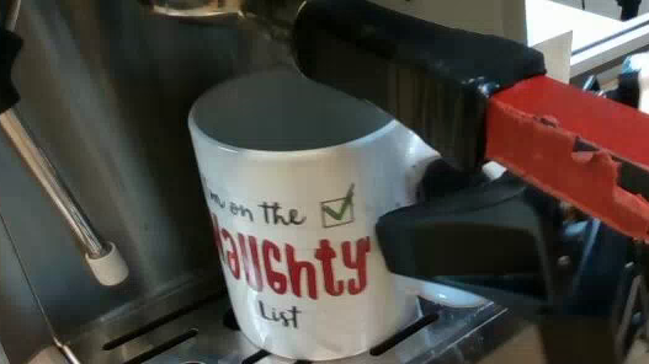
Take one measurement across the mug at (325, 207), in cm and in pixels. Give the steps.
Physical size ~ 8.2 cm
Edges: (216, 240), (420, 179)
Apparent size = sqrt((420 - 216)**2 + (240 - 179)**2) = 213 px
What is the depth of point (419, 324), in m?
0.32
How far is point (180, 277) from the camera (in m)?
0.35
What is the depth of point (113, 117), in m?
0.29
